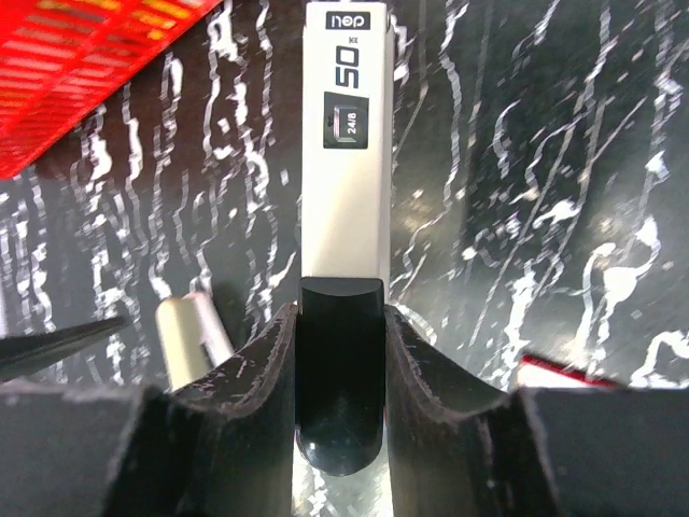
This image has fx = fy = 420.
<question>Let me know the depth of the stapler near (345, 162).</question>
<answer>Around 0.122 meters.</answer>
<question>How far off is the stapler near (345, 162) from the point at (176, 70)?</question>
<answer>Roughly 0.289 meters in a straight line.</answer>
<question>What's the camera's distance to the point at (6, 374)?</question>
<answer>0.208 meters from the camera.</answer>
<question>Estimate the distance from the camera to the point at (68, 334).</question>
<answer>That's 0.223 meters.</answer>
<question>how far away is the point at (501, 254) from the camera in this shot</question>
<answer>0.248 meters, roughly.</answer>
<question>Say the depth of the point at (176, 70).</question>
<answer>Close to 0.341 meters.</answer>
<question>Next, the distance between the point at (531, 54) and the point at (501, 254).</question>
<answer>Best guess: 0.109 meters.</answer>
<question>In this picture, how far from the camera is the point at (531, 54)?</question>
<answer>Depth: 0.222 meters.</answer>
